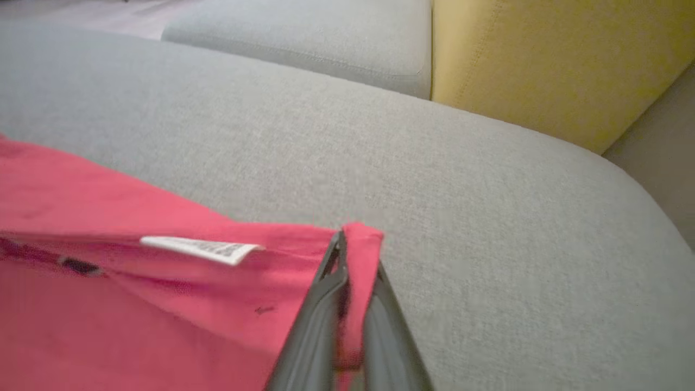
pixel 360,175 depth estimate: 8.3 in
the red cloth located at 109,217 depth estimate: 5.6 in
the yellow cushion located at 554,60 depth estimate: 14.4 in
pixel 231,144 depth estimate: 8.2 in
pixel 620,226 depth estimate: 9.4 in
